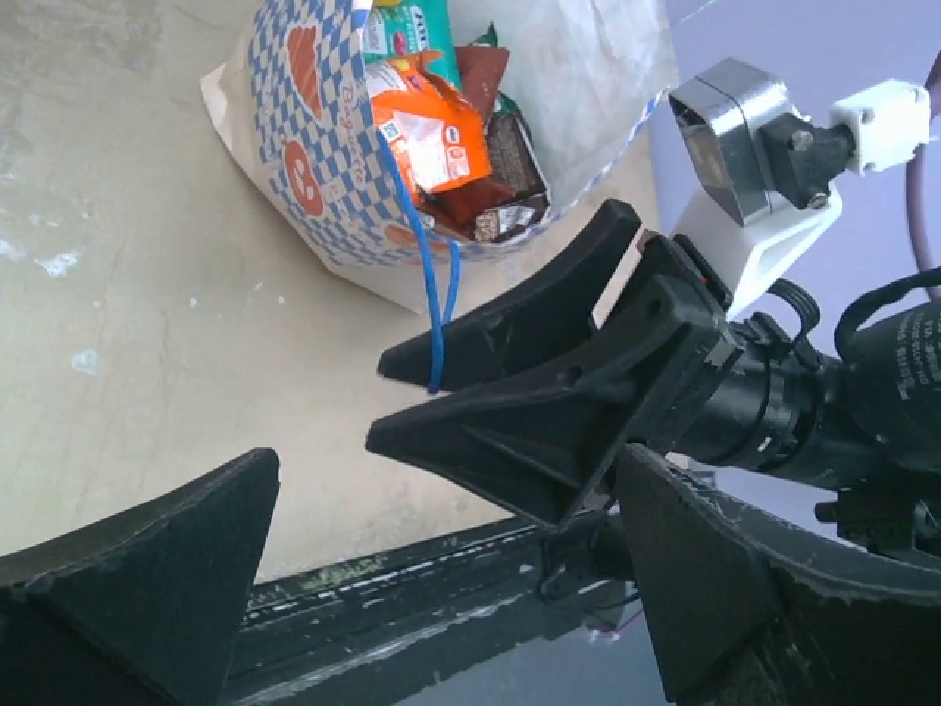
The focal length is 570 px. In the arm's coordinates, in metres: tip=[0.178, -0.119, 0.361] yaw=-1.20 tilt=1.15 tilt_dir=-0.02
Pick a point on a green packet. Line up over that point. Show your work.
Green packet: pixel (413, 25)
Going straight down, the gripper lands at: (150, 456)
Error right in the image ≈ 0.134 m
Error up in the image ≈ 0.342 m
Image right, in the arm's axes = (cos(yaw), sin(yaw)) = (cos(-1.20), sin(-1.20)) = (0.362, -0.932)
Image up, in the arm's axes = (-sin(yaw), cos(yaw)) = (0.932, 0.362)
Move = error right × image right + error up × image up = 0.134 × (0.362, -0.932) + 0.342 × (0.932, 0.362) = (0.367, -0.001) m
Target = tip + move = (0.178, -0.119) + (0.367, -0.001) = (0.545, -0.120) m
Distance to move = √(0.367² + (-0.001)²) = 0.367 m
Lined up already (within 0.02 m)? 0.367 ≥ 0.02, so no
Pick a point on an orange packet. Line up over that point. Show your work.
Orange packet: pixel (433, 131)
Going straight down, the gripper lands at: (150, 456)
Error right in the image ≈ 0.132 m
Error up in the image ≈ 0.233 m
Image right, in the arm's axes = (cos(yaw), sin(yaw)) = (cos(-1.20), sin(-1.20)) = (0.362, -0.932)
Image up, in the arm's axes = (-sin(yaw), cos(yaw)) = (0.932, 0.362)
Move = error right × image right + error up × image up = 0.132 × (0.362, -0.932) + 0.233 × (0.932, 0.362) = (0.265, -0.039) m
Target = tip + move = (0.178, -0.119) + (0.265, -0.039) = (0.443, -0.158) m
Distance to move = √(0.265² + (-0.039)²) = 0.268 m
Lined up already (within 0.02 m)? 0.268 ≥ 0.02, so no
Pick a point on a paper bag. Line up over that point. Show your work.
Paper bag: pixel (285, 102)
Going straight down, the gripper lands at: (150, 456)
Error right in the image ≈ 0.034 m
Error up in the image ≈ 0.229 m
Image right, in the arm's axes = (cos(yaw), sin(yaw)) = (cos(-1.20), sin(-1.20)) = (0.362, -0.932)
Image up, in the arm's axes = (-sin(yaw), cos(yaw)) = (0.932, 0.362)
Move = error right × image right + error up × image up = 0.034 × (0.362, -0.932) + 0.229 × (0.932, 0.362) = (0.226, 0.051) m
Target = tip + move = (0.178, -0.119) + (0.226, 0.051) = (0.404, -0.068) m
Distance to move = √(0.226² + 0.051²) = 0.232 m
Lined up already (within 0.02 m)? 0.232 ≥ 0.02, so no
